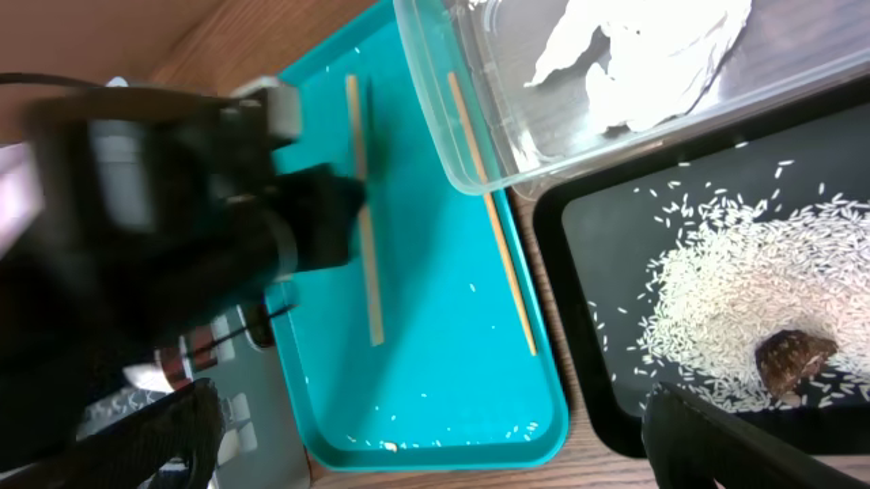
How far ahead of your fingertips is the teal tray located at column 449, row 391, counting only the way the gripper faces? Roughly 233 mm.
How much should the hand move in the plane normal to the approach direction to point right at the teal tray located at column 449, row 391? Right: 15 mm / down: 215 mm.
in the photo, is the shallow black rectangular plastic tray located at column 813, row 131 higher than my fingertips Yes.
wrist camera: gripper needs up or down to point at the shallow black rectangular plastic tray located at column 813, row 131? Up.
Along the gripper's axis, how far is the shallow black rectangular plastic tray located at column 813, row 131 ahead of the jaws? Roughly 189 mm.
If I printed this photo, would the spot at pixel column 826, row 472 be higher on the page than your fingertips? No.
